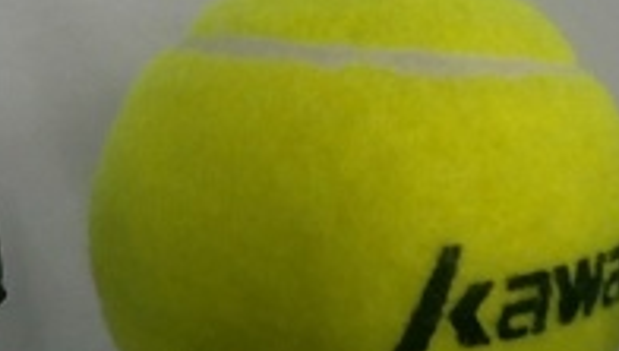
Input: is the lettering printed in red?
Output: no, it's black
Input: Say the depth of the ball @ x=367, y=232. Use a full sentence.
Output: The distance between the camera and the ball @ x=367, y=232 comes out to 2.3 in.
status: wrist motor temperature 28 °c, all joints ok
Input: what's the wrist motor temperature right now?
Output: 28 °c
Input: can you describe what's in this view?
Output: a bright yellow-green tennis ball fills most of the view, with a pale curved seam near the top and part of a brand name in dark letters at the lower right. the background is plain grey, and a small dark shape pokes in at the left edge.
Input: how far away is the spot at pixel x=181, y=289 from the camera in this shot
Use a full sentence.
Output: The spot at pixel x=181, y=289 sits 2.5 in from the camera.
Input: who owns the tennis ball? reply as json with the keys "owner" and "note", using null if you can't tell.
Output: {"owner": null, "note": "can't tell from the photo"}
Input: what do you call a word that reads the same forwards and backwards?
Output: it's called a palindrome.
